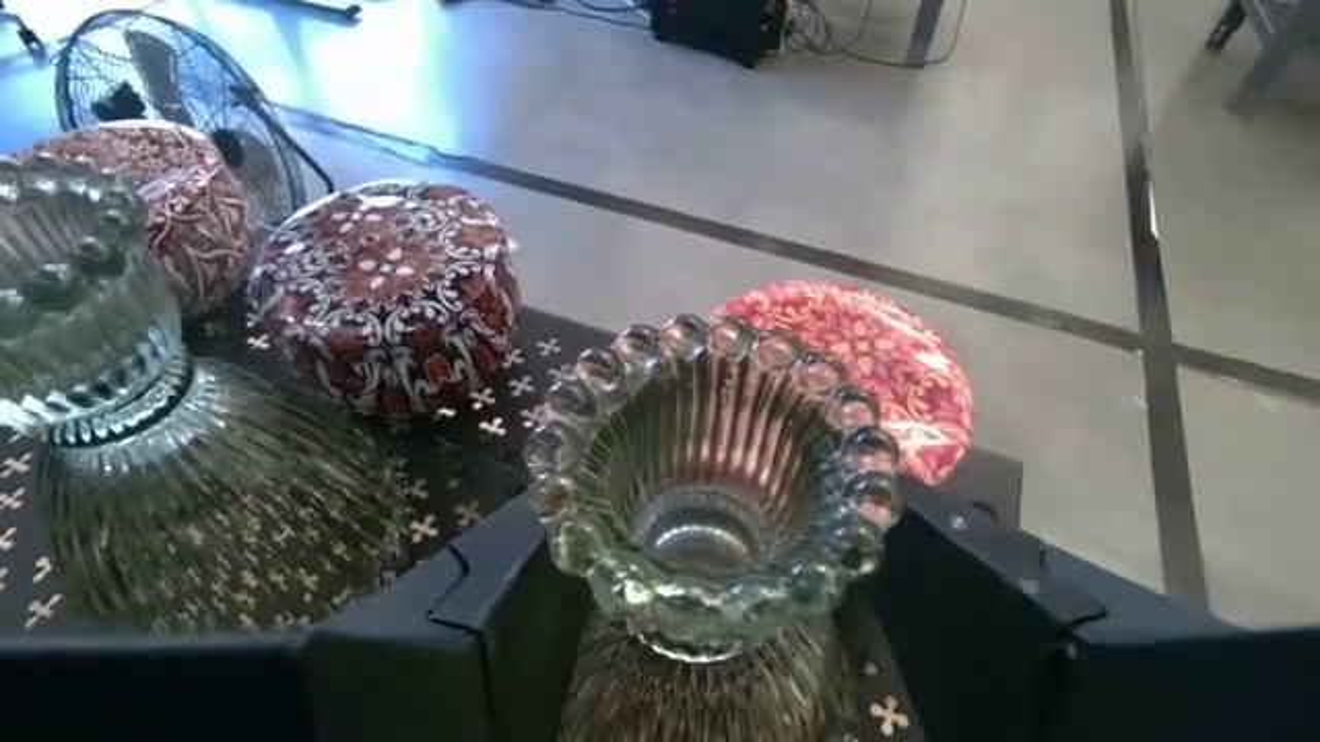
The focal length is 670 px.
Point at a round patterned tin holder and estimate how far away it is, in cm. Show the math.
Position in the image: (386, 301)
Edges: (283, 354), (509, 241)
Size in pixels = sqrt((509 - 283)^2 + (354 - 241)^2) = 253 px
Physical size ≈ 5.8 cm
Distance from the camera = focal length * physical size / size in pixels = 670 * 5.8 / 253 = 15.4 cm
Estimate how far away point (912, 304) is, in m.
1.70
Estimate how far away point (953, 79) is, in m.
2.51
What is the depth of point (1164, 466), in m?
1.38
